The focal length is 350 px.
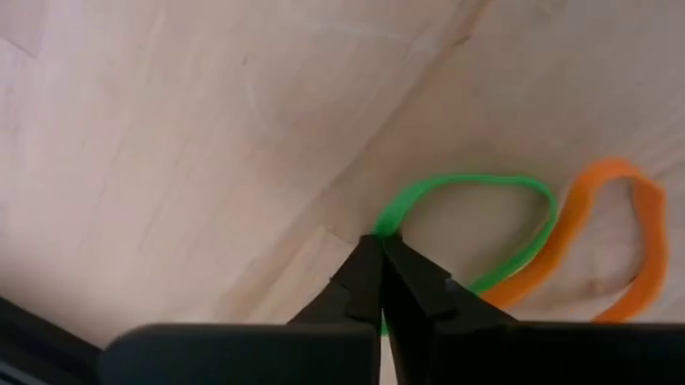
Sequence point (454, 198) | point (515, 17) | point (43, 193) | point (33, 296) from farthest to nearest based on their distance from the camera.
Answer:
point (33, 296), point (43, 193), point (454, 198), point (515, 17)

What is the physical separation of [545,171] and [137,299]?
151 mm

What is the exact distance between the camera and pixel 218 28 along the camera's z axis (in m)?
0.088

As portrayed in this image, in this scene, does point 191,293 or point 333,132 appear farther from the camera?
point 191,293

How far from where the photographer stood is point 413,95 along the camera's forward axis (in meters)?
0.087

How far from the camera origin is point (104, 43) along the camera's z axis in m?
0.094

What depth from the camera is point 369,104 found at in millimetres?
90

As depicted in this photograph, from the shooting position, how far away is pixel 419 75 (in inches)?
3.35

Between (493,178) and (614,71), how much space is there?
1.39 inches

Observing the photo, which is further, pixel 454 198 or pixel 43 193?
pixel 43 193

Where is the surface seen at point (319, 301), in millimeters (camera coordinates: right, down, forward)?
(-5, 20, 66)

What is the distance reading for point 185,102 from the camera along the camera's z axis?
0.098m

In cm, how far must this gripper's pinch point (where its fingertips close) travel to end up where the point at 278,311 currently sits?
4.6

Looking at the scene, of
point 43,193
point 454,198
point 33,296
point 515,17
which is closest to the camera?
point 515,17

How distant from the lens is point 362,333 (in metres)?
0.035

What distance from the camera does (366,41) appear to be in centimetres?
8.4

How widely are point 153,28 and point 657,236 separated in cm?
14.6

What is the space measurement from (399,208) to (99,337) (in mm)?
148

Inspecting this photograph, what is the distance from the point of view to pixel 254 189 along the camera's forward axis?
0.351 feet

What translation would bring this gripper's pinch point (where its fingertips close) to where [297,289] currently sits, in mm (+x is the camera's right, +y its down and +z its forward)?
(-27, 14, 12)

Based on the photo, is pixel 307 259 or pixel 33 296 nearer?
pixel 307 259

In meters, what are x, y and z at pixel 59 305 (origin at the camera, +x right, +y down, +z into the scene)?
(-0.123, 0.047, 0.147)

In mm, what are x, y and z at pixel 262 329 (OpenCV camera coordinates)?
(-8, 14, 35)

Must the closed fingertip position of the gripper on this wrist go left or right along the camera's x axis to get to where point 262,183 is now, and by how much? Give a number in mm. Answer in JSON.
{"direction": "left", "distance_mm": 35}

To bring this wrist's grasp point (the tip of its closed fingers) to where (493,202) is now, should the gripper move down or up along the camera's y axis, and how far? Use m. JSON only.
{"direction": "up", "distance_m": 0.017}

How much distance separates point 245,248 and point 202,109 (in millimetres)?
47

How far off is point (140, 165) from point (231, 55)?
49 mm
